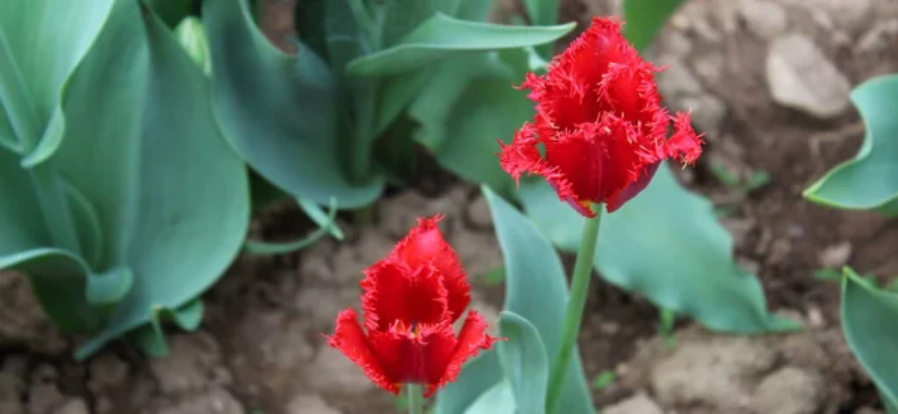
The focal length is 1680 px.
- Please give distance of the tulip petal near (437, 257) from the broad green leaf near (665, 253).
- 9.7 in
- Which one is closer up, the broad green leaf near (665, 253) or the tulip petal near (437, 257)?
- The tulip petal
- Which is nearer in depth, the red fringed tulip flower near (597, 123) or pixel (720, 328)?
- The red fringed tulip flower near (597, 123)
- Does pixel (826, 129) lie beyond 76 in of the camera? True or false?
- False
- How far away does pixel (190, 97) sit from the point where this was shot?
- 28.7 in
